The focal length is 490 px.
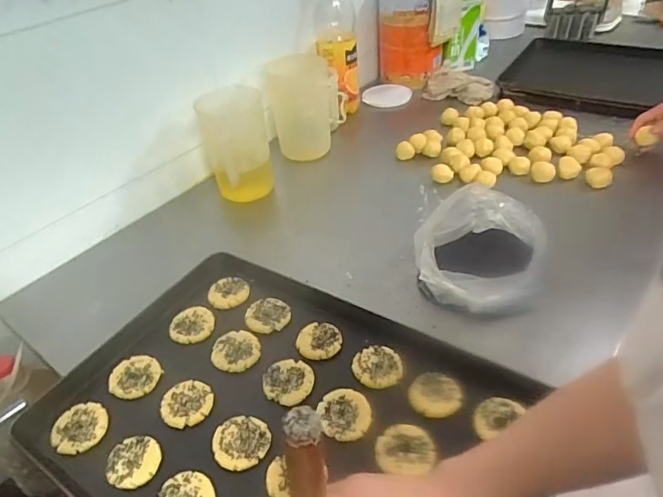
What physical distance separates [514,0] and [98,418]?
1524mm

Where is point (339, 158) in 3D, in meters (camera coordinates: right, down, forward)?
(0.019, -0.228, 1.246)

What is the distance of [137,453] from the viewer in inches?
23.54

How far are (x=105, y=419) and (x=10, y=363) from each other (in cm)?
26.0

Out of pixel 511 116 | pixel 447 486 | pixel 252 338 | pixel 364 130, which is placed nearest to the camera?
pixel 447 486

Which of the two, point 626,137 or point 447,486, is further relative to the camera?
point 626,137

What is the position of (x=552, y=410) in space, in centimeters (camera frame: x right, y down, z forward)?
(16.6, 12.1, 37.0)

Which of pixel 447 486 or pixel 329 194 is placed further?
pixel 329 194

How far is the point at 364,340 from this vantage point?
0.694 metres

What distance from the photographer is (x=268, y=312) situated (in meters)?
0.755

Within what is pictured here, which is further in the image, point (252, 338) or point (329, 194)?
point (329, 194)

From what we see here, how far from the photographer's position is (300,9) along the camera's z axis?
1169 millimetres

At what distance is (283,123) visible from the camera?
1060mm

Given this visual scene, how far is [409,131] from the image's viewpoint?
1.313m

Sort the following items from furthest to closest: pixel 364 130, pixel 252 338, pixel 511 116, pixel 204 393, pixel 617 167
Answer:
pixel 364 130
pixel 511 116
pixel 617 167
pixel 252 338
pixel 204 393

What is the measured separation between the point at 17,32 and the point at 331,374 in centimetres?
71.2

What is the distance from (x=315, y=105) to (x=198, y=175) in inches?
12.03

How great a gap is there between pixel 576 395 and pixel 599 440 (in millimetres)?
34

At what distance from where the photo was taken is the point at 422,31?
51.40 inches

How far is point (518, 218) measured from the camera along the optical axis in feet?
2.650

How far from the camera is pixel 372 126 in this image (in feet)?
4.282

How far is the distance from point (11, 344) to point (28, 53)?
497 millimetres

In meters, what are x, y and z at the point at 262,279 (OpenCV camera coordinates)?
(-0.113, 0.051, 0.812)
